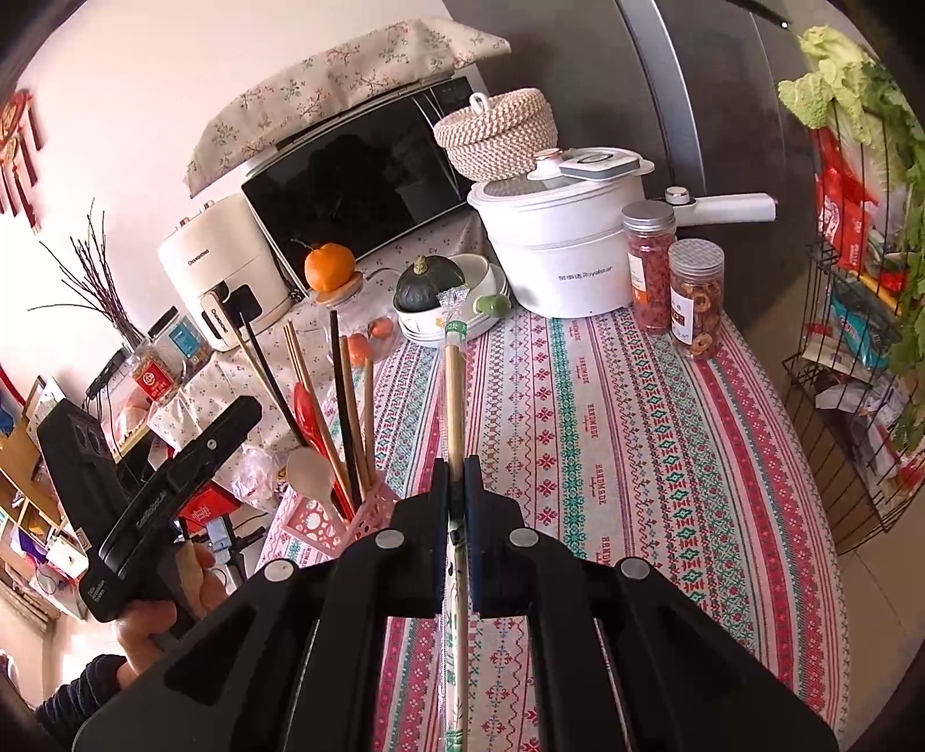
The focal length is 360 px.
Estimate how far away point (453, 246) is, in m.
0.688
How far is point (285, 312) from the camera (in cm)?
67.5
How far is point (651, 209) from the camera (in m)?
0.292
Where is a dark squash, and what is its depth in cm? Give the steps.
Pixel: (432, 275)
Edges: (397, 310), (451, 261)
Size in the image = sqrt((451 - 397)^2 + (310 - 261)^2) = 73 px
Real size: about 10.3 cm
Distance from the camera = focal length * real size / size in the image = 360 * 10.3 / 73 = 50.8 cm
